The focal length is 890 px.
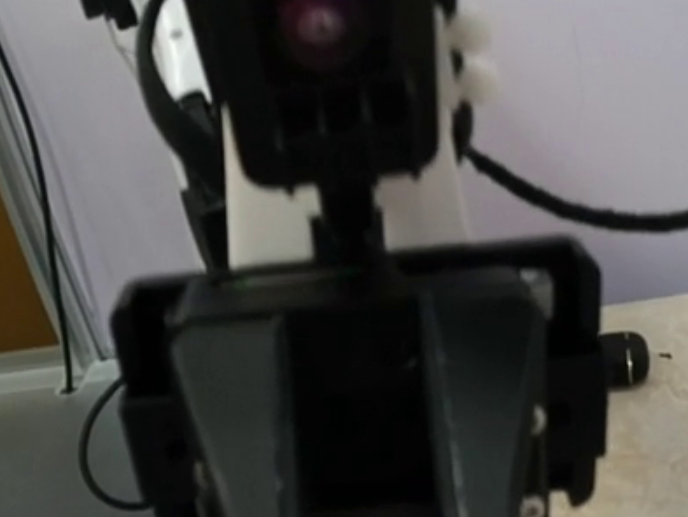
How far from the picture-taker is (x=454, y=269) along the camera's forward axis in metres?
0.182

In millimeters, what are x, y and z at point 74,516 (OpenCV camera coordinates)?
(-203, 193, 642)

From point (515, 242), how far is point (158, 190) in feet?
2.105

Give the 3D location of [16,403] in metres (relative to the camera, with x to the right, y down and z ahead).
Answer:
(-0.313, 0.138, 0.818)

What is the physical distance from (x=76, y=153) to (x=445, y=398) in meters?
0.697

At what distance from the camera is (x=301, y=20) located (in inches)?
5.18

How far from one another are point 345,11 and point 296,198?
0.058 metres

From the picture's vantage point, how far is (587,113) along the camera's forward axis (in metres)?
0.724

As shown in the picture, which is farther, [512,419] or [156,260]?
[156,260]

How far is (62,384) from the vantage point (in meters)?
0.825

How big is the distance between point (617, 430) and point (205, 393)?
0.507 m

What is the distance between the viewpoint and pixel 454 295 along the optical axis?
6.29 inches

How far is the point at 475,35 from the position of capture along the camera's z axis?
0.528 ft

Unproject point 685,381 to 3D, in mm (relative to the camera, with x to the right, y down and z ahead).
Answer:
(251, 89, 629)

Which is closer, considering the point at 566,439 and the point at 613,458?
the point at 566,439

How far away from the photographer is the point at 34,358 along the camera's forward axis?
872 millimetres

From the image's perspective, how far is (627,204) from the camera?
2.484 feet

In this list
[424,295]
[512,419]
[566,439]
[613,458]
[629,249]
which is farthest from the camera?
[629,249]

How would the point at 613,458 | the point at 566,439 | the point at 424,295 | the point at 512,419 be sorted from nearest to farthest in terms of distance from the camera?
the point at 512,419, the point at 424,295, the point at 566,439, the point at 613,458

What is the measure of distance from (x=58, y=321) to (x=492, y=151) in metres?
0.423

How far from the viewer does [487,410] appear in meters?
0.139

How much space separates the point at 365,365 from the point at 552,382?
0.133 feet

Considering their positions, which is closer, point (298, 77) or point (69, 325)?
point (298, 77)
